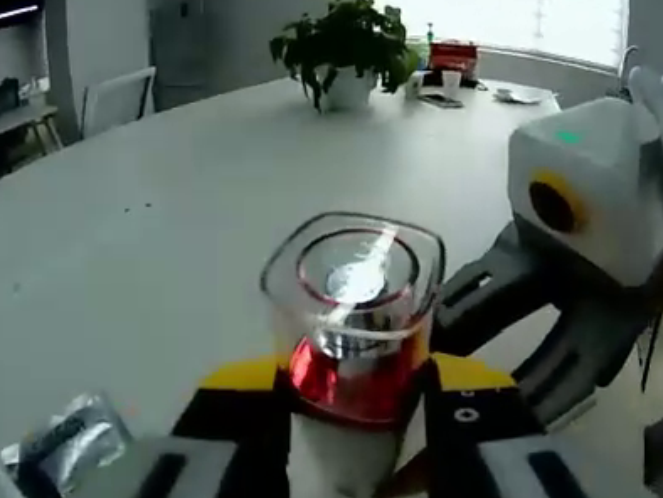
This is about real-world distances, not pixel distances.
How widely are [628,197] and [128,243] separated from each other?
1.480 feet

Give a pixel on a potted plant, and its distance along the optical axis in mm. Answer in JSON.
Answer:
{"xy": [345, 46], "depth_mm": 730}

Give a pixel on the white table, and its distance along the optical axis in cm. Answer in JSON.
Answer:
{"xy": [118, 248], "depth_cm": 37.4}

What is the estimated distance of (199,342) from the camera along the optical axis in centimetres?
26.6

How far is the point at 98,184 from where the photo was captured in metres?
0.533

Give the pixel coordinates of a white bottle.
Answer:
(350,349)

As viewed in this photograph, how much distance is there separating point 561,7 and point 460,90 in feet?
3.947

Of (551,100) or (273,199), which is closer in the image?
(273,199)

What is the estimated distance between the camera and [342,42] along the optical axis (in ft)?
2.386

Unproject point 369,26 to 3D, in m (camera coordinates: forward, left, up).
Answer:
(0.721, -0.083, 0.526)

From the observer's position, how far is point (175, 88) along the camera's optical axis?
3024 millimetres

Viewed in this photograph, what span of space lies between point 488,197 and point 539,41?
1952mm

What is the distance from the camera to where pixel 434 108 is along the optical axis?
898 millimetres

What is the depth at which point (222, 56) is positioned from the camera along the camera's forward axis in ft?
8.583

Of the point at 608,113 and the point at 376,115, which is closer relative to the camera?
the point at 608,113

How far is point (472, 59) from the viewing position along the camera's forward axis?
1.280 m

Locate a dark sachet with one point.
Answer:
[68,441]

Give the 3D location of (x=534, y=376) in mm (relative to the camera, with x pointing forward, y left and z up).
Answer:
(118, -78, -53)

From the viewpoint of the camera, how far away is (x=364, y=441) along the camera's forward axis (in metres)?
0.097

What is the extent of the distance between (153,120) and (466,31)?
6.306ft

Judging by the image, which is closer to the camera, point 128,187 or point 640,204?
point 640,204
